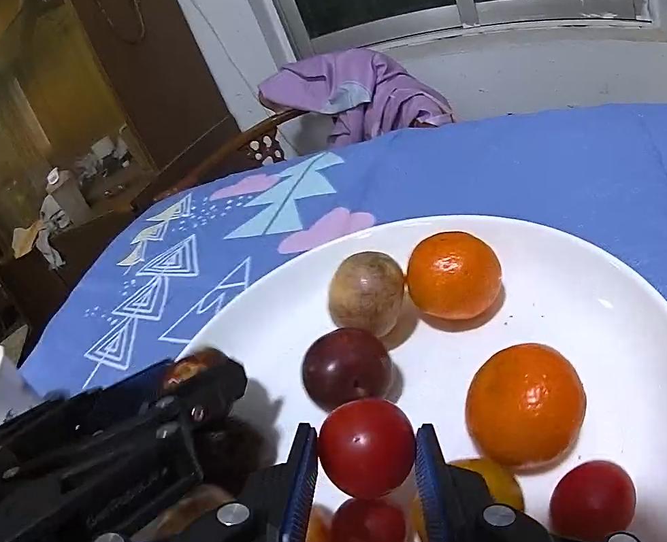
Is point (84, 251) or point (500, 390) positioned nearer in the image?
point (500, 390)

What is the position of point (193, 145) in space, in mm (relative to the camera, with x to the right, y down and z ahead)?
(-415, -379, 1164)

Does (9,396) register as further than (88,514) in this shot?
Yes

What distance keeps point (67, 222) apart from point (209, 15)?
0.78 metres

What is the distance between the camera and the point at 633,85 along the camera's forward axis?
883 mm

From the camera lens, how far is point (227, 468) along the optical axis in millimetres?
156

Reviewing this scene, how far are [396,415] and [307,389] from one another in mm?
69

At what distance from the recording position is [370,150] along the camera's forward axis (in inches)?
16.09

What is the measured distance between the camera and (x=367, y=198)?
344 millimetres

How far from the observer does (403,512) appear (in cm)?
13.2

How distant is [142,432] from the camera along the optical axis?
11.6 centimetres

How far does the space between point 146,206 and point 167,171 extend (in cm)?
12.3

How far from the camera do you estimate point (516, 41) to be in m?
0.95

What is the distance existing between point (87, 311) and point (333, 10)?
47.56 inches

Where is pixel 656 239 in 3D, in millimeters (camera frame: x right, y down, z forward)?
(199, -28, 205)

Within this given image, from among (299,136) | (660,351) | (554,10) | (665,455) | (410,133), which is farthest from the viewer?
(299,136)

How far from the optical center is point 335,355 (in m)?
0.17

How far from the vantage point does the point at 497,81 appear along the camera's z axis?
104.8 cm

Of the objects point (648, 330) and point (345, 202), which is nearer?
point (648, 330)

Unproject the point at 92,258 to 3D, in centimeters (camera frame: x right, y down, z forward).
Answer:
(-73.3, -6.2, 112.7)

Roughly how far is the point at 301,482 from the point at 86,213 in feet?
4.26

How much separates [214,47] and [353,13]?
45.5 centimetres

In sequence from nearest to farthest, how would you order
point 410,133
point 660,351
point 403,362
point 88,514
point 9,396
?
point 88,514, point 660,351, point 403,362, point 9,396, point 410,133
